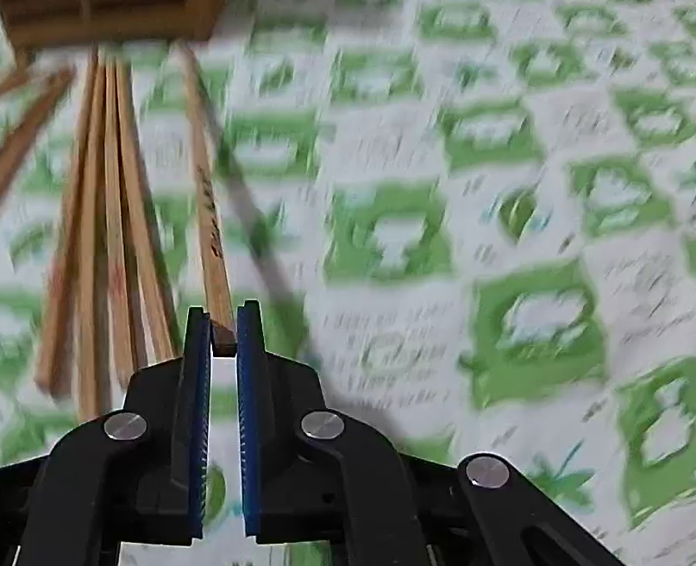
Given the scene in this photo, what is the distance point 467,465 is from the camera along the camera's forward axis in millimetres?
75

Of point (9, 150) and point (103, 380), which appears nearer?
point (103, 380)

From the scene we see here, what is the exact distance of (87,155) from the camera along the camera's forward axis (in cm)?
21.2

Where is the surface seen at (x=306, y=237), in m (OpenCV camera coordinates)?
(-0.014, -0.016, 0.185)

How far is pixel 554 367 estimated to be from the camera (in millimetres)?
153

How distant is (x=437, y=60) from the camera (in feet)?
0.81

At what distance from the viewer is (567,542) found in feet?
0.20

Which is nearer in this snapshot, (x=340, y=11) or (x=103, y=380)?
(x=103, y=380)

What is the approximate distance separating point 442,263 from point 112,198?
131 mm

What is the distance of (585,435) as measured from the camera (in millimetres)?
142

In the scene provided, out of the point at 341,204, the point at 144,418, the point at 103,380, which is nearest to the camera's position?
the point at 144,418

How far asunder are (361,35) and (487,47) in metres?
0.07

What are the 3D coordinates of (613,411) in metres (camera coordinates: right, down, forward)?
(0.082, 0.041, 0.144)

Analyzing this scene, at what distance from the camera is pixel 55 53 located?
0.28 m

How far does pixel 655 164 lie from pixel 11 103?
0.34 meters

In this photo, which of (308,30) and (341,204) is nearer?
(341,204)

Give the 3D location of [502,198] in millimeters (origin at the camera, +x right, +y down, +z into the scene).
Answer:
(59, -29, 192)

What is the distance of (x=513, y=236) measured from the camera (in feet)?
0.60

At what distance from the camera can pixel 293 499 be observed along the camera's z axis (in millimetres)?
71

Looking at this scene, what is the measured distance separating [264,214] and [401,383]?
82mm

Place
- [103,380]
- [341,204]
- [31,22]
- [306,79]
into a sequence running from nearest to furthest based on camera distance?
[103,380] → [341,204] → [306,79] → [31,22]

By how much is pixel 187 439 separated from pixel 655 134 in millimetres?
233

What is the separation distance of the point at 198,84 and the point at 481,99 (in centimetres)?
13.9
